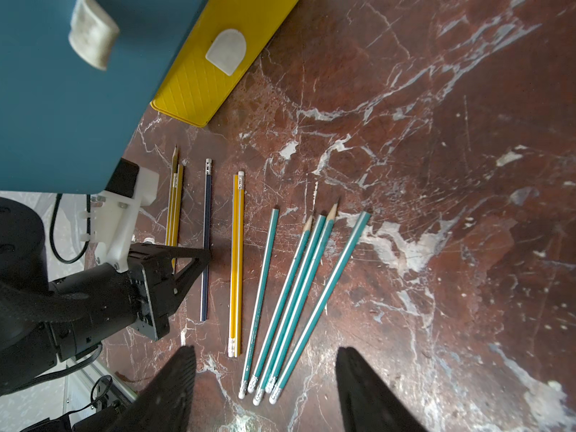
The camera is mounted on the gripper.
Does the drawer at (20, 93) lie on the left-hand or right-hand side of the gripper? Tell me briefly. The answer is left.
How far should the fingers shift up or down, in the wrist frame, to be in line with the drawer at (20, 93)? Tell me briefly. 8.6 centimeters up in the wrist view.
What's the distance to the drawer at (20, 93) from the camera position? Tell me briefly. It's about 9.5 centimeters away.
